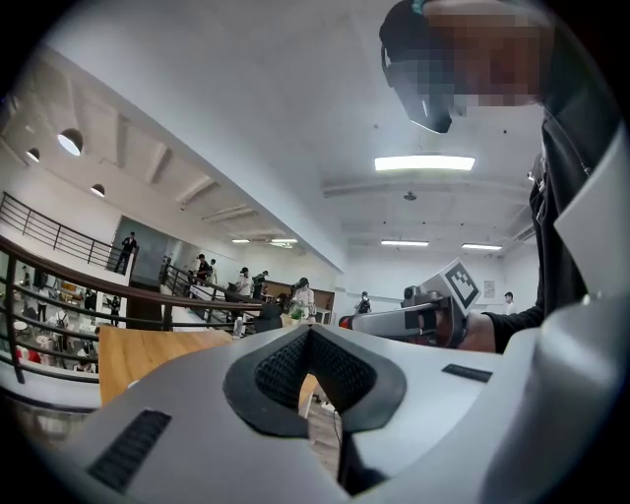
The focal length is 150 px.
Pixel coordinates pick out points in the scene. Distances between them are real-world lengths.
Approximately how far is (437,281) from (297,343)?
191 millimetres

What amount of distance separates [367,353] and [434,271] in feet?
15.30

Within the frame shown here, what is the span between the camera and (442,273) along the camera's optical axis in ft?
0.52

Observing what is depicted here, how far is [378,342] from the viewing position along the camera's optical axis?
76 millimetres

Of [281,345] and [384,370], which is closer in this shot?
[384,370]

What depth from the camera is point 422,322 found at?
0.15m

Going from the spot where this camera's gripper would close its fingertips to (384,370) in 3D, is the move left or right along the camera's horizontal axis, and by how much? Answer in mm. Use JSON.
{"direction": "right", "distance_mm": 23}

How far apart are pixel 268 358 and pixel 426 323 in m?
0.18

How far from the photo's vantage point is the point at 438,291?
0.529 feet

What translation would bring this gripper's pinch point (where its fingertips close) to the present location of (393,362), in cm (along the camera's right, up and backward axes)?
(2.9, 0.4, 5.4)

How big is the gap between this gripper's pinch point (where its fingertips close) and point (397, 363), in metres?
0.06

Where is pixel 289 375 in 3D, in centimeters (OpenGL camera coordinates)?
(-1.5, -7.6, -8.0)

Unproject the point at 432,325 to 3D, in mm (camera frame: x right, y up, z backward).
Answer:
(144, -83, -144)

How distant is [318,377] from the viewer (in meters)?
0.10

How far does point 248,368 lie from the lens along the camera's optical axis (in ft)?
0.19

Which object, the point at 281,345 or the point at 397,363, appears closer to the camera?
the point at 397,363

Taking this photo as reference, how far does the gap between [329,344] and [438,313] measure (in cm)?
15.7

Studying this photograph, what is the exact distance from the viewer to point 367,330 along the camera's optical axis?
0.15 meters

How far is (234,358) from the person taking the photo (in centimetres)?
6.2

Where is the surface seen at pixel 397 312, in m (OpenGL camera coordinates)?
(0.094, -0.063, -0.151)

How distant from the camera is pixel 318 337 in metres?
0.10
